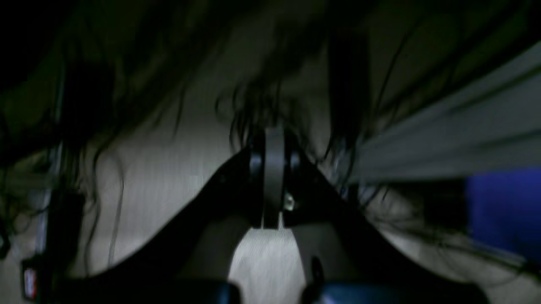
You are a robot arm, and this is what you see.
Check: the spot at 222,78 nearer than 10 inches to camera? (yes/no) no
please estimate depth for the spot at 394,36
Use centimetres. Maybe 46.4 centimetres.
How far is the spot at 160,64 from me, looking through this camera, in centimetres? Its depth is about 53.8 centimetres.
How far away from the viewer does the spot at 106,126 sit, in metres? 0.544 metres.
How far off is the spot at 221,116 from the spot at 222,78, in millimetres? Roughly 87 millimetres in a straight line.
